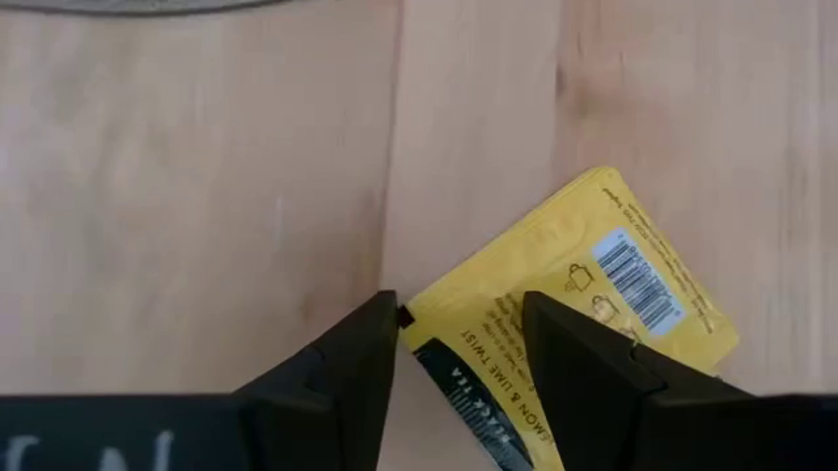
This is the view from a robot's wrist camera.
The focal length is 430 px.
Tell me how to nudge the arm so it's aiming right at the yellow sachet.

33 mm to the right, then 14 mm up

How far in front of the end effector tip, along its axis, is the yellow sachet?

approximately 6 mm

